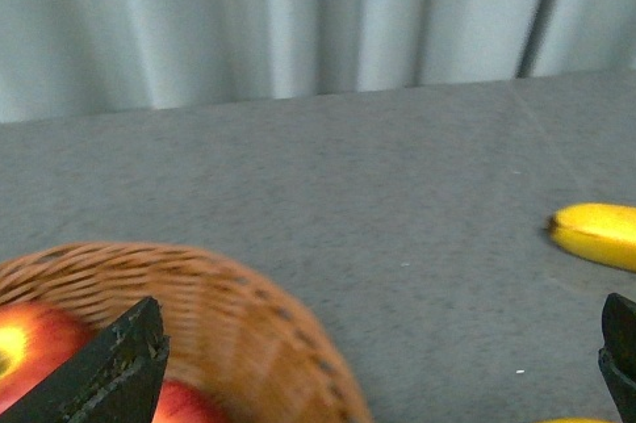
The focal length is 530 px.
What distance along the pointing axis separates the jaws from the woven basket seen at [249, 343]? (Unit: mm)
107 mm.

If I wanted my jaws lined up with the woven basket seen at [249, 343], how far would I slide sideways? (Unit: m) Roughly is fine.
Left: 0.05 m.

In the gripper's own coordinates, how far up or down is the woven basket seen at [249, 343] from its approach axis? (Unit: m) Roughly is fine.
Down: 0.12 m.

